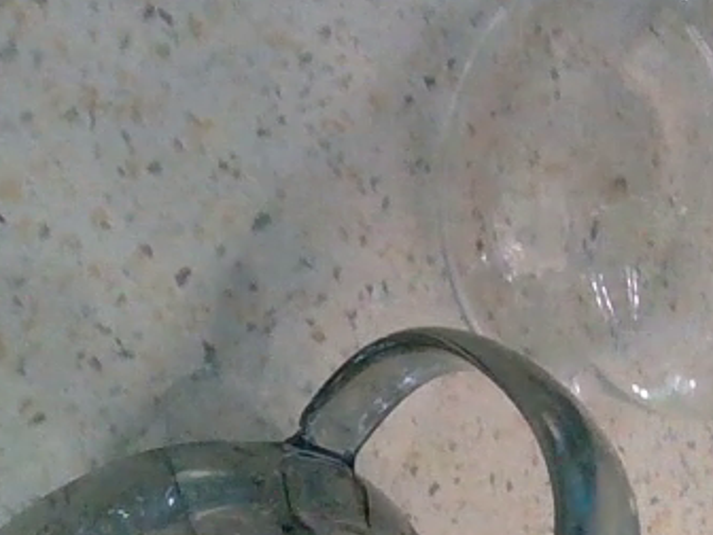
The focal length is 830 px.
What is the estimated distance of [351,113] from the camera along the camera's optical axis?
6.64 inches

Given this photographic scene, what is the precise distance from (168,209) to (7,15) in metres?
0.042

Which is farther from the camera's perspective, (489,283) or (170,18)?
(489,283)

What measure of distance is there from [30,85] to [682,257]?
0.176m

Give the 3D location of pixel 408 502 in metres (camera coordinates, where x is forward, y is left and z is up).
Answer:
(0.189, -0.012, -0.054)

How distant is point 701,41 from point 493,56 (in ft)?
0.245

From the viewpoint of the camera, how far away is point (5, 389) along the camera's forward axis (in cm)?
13.9

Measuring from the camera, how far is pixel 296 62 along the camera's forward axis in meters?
0.161

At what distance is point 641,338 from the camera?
0.226 meters

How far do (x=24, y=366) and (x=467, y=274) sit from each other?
0.098m

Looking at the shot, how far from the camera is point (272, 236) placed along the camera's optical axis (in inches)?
6.41

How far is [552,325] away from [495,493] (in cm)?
4.4

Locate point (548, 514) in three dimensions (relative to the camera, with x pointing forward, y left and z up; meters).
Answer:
(0.215, -0.050, -0.065)

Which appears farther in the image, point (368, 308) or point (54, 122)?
point (368, 308)

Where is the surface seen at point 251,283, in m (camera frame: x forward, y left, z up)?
(0.162, 0.021, -0.003)

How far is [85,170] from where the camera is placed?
142 millimetres

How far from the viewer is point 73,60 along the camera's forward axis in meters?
0.139

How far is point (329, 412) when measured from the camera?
150mm

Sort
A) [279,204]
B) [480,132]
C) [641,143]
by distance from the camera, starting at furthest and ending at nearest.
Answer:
[641,143], [480,132], [279,204]

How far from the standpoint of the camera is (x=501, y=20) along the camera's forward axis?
18.7 centimetres

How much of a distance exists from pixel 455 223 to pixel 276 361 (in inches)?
2.03

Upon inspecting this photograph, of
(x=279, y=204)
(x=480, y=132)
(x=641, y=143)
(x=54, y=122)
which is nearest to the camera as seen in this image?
(x=54, y=122)

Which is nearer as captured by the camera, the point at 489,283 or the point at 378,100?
the point at 378,100
